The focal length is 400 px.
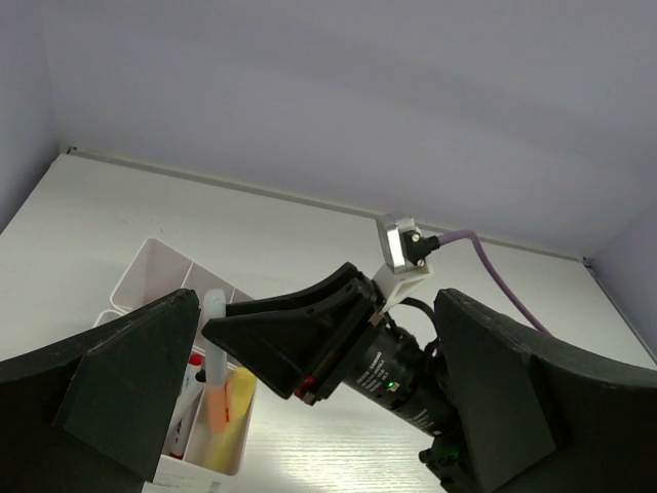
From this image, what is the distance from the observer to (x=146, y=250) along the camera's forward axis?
402 mm

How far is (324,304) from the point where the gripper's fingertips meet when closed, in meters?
0.131

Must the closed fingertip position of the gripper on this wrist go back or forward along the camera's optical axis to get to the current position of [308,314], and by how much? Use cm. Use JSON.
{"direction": "forward", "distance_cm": 12.6}

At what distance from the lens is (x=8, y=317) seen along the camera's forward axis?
0.428 meters

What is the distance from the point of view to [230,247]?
61.1 cm

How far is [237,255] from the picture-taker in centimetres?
60.4

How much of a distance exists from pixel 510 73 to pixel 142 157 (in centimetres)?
64.2

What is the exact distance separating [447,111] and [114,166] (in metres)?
0.565

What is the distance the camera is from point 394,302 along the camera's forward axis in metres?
0.290

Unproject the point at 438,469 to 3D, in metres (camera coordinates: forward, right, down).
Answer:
(0.306, 0.082, 0.167)

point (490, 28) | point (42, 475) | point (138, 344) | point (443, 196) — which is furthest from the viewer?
point (443, 196)

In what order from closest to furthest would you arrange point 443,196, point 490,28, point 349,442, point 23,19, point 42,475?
point 42,475 < point 349,442 < point 23,19 < point 490,28 < point 443,196

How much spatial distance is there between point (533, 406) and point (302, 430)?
16.34 inches

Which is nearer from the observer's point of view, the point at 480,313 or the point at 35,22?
the point at 480,313

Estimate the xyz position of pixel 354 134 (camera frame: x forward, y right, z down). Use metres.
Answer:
(0.707, 0.041, -0.208)

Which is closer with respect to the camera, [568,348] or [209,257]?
[568,348]

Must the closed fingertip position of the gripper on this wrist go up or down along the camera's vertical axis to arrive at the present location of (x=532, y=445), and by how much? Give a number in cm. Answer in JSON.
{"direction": "down", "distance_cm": 2.3}

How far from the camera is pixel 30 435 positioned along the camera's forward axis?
0.227ft

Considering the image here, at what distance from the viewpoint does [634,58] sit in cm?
65.1

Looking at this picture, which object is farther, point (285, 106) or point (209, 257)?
point (285, 106)

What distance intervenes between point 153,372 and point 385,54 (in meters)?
0.621

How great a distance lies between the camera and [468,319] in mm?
118

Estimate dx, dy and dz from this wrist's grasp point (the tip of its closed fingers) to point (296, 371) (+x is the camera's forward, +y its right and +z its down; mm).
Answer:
(135, -19, 68)

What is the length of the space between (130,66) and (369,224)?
1.542ft

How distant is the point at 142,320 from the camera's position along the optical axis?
0.359 feet

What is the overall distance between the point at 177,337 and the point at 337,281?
7.55 inches

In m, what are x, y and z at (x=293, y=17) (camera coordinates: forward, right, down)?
(0.570, -0.055, -0.335)
